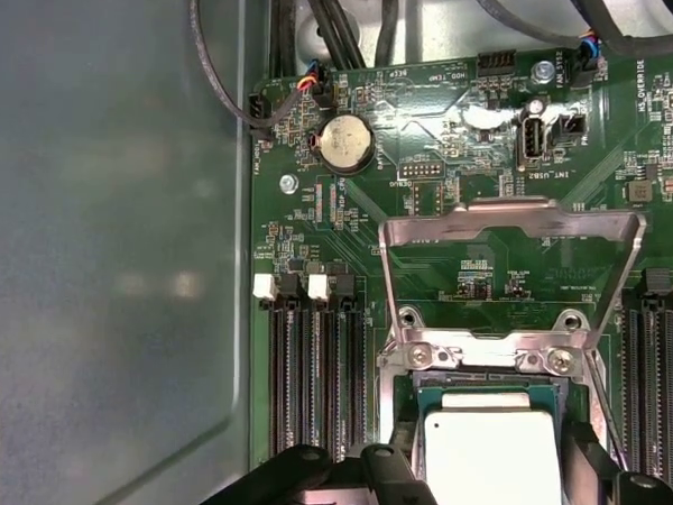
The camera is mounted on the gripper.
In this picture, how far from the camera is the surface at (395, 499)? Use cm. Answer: about 8.6 centimeters
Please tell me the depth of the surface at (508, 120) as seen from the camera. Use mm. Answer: about 157 millimeters
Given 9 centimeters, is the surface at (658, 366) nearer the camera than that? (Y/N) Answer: N
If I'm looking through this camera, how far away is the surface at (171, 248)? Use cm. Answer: about 13.5 centimeters
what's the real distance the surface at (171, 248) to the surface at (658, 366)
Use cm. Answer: about 15.8 centimeters
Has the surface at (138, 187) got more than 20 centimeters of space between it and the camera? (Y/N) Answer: N
